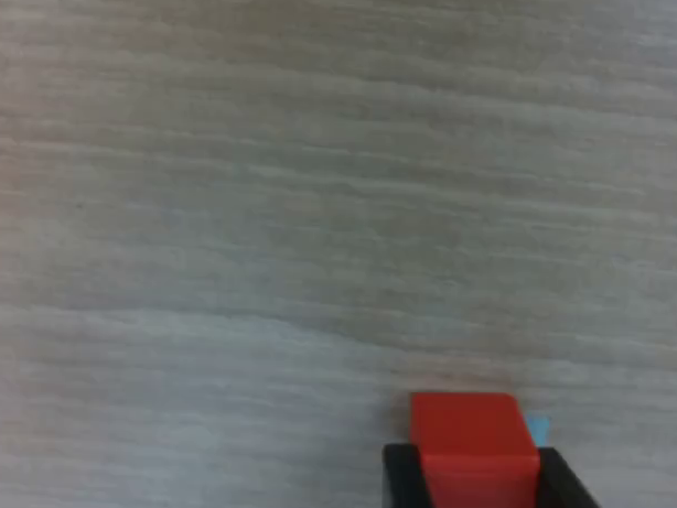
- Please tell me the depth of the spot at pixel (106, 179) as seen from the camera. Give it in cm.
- Estimated at 15 cm.
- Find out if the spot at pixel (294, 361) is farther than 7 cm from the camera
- yes
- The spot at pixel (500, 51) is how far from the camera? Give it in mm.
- Somewhere near 141 mm.
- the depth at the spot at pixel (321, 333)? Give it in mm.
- 166 mm from the camera.
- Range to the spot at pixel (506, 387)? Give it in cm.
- I'd estimate 17 cm.
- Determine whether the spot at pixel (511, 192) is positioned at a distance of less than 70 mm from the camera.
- no
